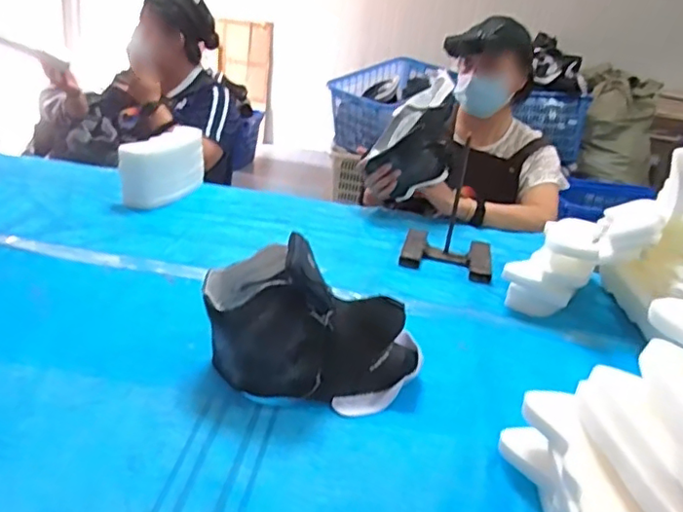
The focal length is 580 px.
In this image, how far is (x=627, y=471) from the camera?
479 millimetres

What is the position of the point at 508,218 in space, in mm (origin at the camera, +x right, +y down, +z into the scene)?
(373, -84, 1328)

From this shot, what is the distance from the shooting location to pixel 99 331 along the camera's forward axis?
0.760m

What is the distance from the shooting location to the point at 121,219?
113.9cm

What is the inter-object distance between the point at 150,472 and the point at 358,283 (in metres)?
0.489

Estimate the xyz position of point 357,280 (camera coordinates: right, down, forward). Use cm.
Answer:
(2.5, 4.2, 97.5)

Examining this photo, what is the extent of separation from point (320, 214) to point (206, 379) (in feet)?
2.029

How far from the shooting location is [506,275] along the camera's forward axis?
0.971m

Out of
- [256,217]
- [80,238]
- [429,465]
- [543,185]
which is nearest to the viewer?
[429,465]

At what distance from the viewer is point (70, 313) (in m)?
0.793

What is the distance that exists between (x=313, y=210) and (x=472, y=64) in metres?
0.526

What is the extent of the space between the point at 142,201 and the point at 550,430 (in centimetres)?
92.2

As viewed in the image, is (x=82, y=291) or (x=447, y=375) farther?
(x=82, y=291)

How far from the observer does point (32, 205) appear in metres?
1.164

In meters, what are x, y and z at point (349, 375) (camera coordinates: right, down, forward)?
(0.009, 0.140, 0.685)

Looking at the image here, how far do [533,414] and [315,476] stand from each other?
225 millimetres

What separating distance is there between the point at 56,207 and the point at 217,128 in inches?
28.94

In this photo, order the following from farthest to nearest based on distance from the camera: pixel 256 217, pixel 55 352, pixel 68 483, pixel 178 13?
pixel 178 13 > pixel 256 217 > pixel 55 352 > pixel 68 483

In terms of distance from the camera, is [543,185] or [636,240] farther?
[543,185]

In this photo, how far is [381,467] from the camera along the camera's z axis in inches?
23.83

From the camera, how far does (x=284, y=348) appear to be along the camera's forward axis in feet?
2.144

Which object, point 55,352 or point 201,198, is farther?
point 201,198

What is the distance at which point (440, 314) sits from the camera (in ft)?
2.976
